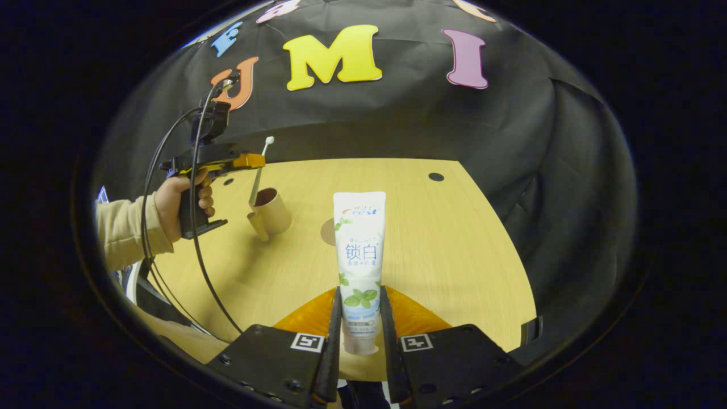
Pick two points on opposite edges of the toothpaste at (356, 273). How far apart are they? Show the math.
Actual size ≈ 2.9 cm
Edges: (338, 273), (381, 273)
Size in pixels = 381 − 338 = 43 px
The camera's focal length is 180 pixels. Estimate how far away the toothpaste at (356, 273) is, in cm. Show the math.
Depth = focal length × actual size / size in pixels = 180 × 2.9 / 43 = 12.1 cm
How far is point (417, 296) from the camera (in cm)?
27.8
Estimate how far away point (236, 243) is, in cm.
38.1
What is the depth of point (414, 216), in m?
0.430
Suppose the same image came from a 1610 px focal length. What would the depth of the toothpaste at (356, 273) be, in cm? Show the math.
Depth = focal length × actual size / size in pixels = 1610 × 2.9 / 43 = 108.6 cm
